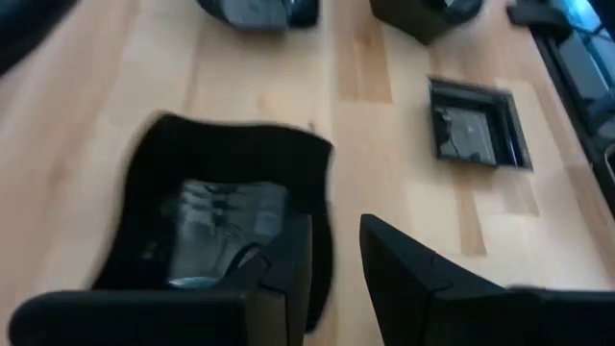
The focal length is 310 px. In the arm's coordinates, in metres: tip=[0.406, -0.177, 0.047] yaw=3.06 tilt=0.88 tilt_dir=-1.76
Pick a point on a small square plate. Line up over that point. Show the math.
Small square plate: at (476, 134)
Going straight down, the gripper lands at: (317, 265)
Gap right in the picture ≈ 0.106 m
Gap up in the picture ≈ 0.087 m
Picture right, in the arm's axes = (cos(yaw), sin(yaw)) = (cos(3.06), sin(3.06)) = (-0.997, 0.082)
Picture up, in the arm's axes = (-sin(yaw), cos(yaw)) = (-0.082, -0.997)
Move = gap right × picture right + gap up × picture up = 0.106 × (-0.997, 0.082) + 0.087 × (-0.082, -0.997) = (-0.113, -0.078) m
Target = tip + move = (0.406, -0.177) + (-0.113, -0.078) = (0.293, -0.255) m
Distance to move = √((-0.113)² + (-0.078)²) = 0.137 m
Lined up before the move (within 0.02 m)? 0.137 ≥ 0.02, so no
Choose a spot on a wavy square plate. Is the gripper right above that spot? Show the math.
Wavy square plate: at (226, 207)
Going straight down, the gripper lands at: (317, 265)
Gap right in the picture ≈ -0.047 m
Gap up in the picture ≈ 0.027 m
Picture right, in the arm's axes = (cos(yaw), sin(yaw)) = (cos(3.06), sin(3.06)) = (-0.997, 0.082)
Picture up, in the arm's axes = (-sin(yaw), cos(yaw)) = (-0.082, -0.997)
Move = gap right × picture right + gap up × picture up = -0.047 × (-0.997, 0.082) + 0.027 × (-0.082, -0.997) = (0.045, -0.031) m
Target = tip + move = (0.406, -0.177) + (0.045, -0.031) = (0.451, -0.208) m
Distance to move = √(0.045² + (-0.031)²) = 0.055 m
Lined up (within 0.02 m)? 0.055 ≥ 0.02, so no
